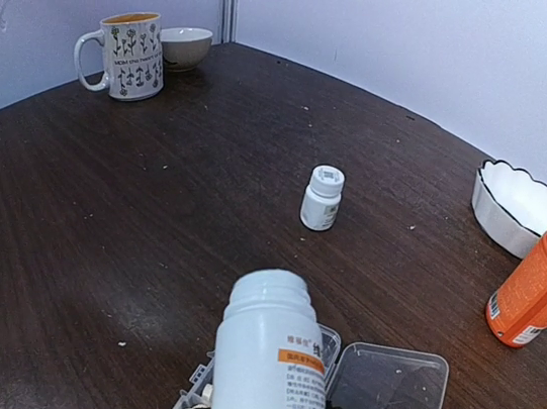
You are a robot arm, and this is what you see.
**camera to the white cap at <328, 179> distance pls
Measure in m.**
0.259 m

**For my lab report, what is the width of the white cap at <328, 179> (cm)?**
2.5 cm

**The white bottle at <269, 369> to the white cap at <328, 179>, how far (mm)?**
201 mm

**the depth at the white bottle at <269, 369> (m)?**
0.081 m

